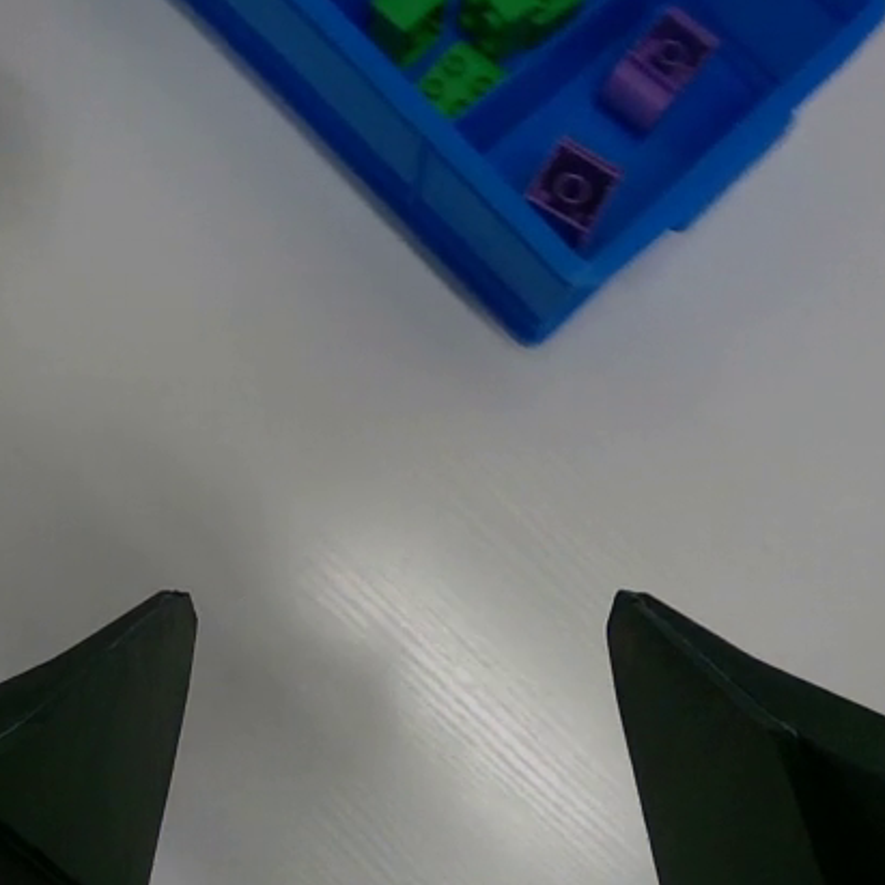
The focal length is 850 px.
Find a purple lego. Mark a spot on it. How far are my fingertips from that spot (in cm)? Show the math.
Where the fingertips would meet: pixel (400, 613), depth ≈ 14.9 cm
Purple lego: pixel (670, 54), depth ≈ 40.4 cm
Ahead = object depth - fingertip depth = 40.4 - 14.9 = 25.5 cm
Right of the fingertips ≈ 12.5 cm
Down from the fingertips ≈ -23.1 cm
Straight-line distance = sqrt(ahead^2 + right^2 + down^2) = sqrt(25.5^2 + 12.5^2 + (-23.1)^2) = 36.6 cm
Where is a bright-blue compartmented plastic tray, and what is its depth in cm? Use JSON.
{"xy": [455, 177], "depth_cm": 32.2}
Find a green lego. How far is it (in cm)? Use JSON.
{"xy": [408, 11], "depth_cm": 37.4}
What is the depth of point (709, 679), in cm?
10.2
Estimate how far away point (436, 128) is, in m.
0.314
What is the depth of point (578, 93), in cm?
41.1
